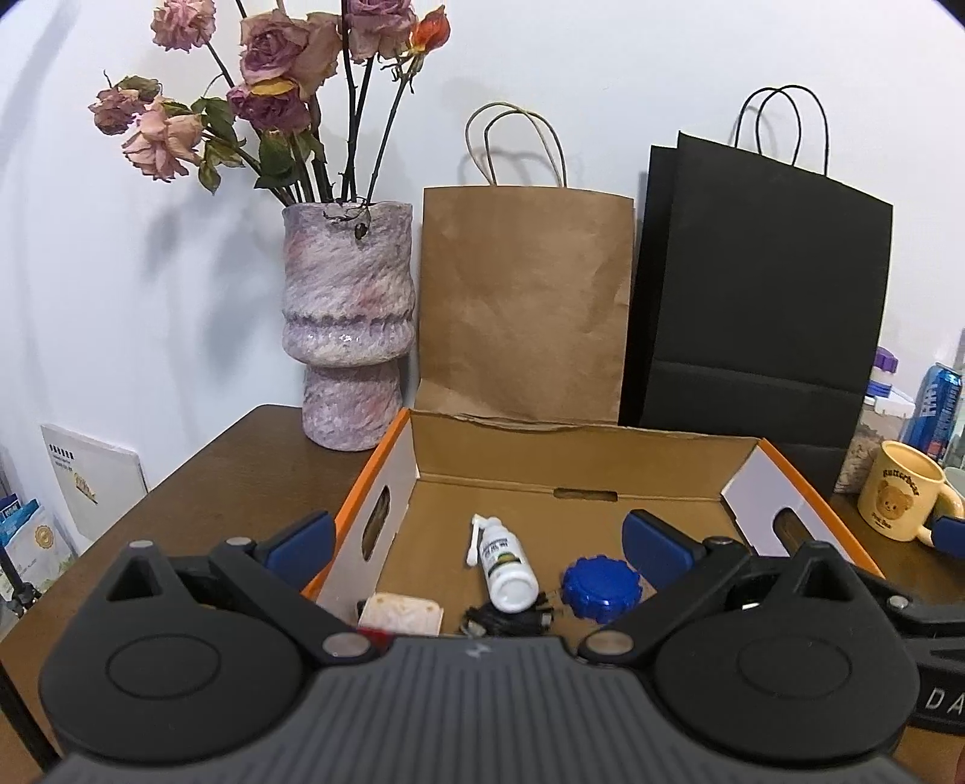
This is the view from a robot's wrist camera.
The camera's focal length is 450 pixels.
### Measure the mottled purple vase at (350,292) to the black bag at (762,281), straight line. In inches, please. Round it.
about 14in

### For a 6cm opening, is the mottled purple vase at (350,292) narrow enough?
no

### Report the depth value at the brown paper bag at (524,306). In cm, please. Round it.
about 41cm

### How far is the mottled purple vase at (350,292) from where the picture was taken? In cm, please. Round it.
about 37cm

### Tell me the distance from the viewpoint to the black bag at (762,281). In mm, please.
about 330mm

